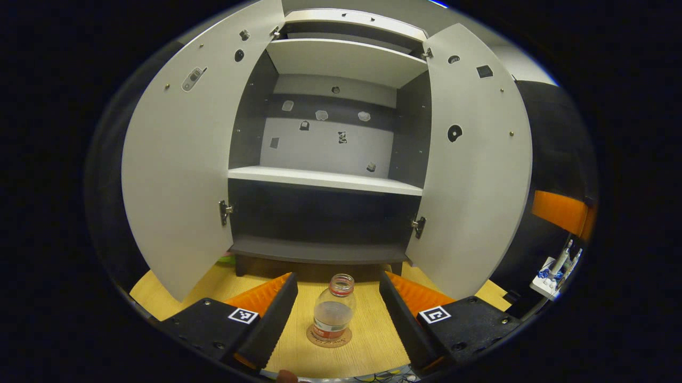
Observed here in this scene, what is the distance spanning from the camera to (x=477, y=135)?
0.211m

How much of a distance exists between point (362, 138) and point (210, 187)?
1.742ft

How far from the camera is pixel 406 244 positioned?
0.417 metres

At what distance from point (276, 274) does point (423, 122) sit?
64.1 centimetres

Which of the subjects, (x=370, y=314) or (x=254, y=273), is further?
(x=254, y=273)

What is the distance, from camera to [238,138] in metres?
0.349

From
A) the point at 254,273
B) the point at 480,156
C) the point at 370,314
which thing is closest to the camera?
the point at 480,156

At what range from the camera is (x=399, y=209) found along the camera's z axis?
0.498 meters

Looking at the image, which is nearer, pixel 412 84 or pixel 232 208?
pixel 232 208

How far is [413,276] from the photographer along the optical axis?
46.0 centimetres

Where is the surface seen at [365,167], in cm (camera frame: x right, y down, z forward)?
(9.3, -11.4, 63.2)

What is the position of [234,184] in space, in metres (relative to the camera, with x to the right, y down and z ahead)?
(-0.244, -0.025, 0.338)

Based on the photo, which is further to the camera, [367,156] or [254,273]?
[367,156]

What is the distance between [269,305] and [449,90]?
0.505 m

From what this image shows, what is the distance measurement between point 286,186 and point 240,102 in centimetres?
35.3

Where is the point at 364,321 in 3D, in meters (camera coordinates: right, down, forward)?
(0.054, 0.331, 0.281)

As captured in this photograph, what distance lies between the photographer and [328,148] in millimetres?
594

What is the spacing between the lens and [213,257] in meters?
0.236

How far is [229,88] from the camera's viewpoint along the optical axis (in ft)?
0.698

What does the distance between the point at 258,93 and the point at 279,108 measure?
146 millimetres

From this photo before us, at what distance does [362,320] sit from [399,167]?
533 mm

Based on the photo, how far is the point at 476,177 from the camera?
0.729ft

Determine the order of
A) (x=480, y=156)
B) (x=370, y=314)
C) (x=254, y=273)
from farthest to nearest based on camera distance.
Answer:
(x=254, y=273) → (x=370, y=314) → (x=480, y=156)
